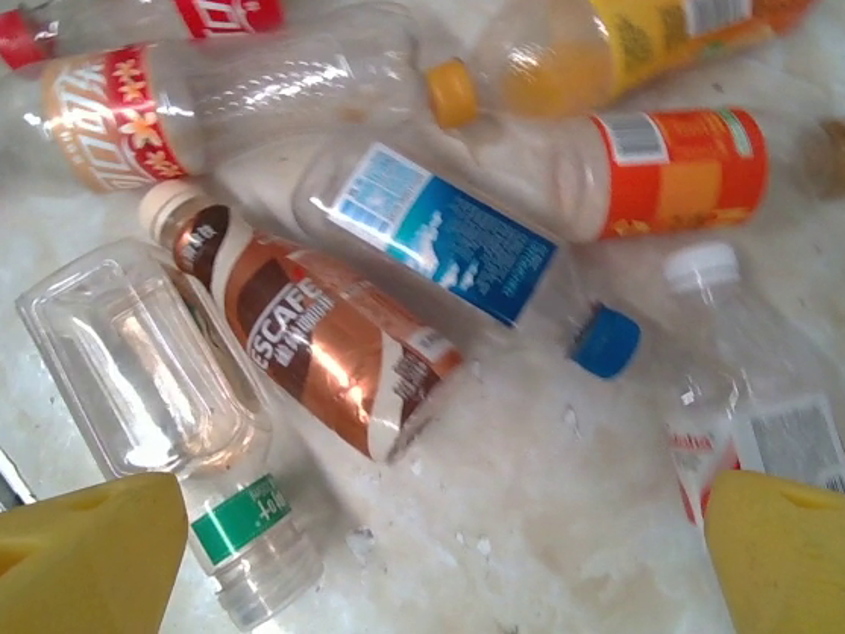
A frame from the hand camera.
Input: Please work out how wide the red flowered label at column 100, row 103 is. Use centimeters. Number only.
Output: 4.4
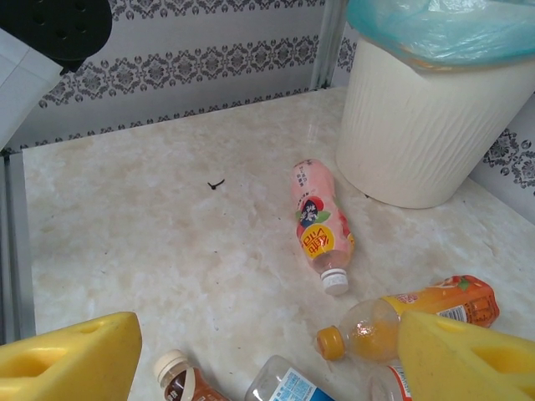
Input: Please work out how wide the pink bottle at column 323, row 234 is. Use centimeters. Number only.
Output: 6.7
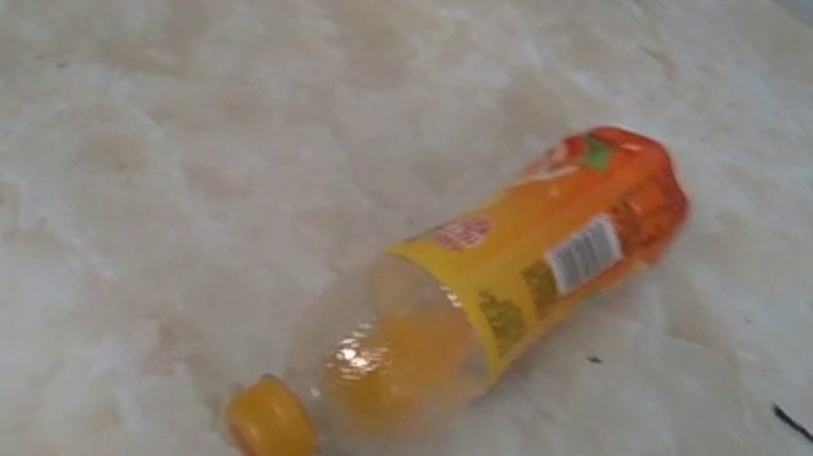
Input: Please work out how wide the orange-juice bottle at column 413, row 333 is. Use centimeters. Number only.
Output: 5.6
